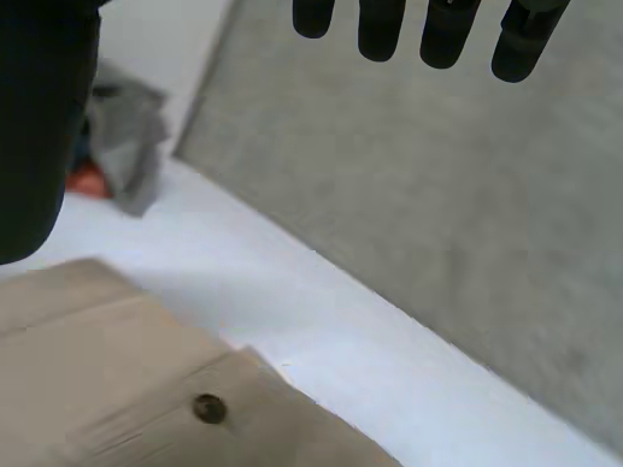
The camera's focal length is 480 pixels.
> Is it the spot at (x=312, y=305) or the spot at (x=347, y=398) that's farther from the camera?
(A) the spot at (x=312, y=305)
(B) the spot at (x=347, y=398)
(A) the spot at (x=312, y=305)
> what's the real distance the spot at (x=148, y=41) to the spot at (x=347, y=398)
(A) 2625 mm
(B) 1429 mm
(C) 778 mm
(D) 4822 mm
(C) 778 mm
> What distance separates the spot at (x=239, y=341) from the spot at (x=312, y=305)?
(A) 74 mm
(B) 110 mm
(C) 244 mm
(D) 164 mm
(D) 164 mm
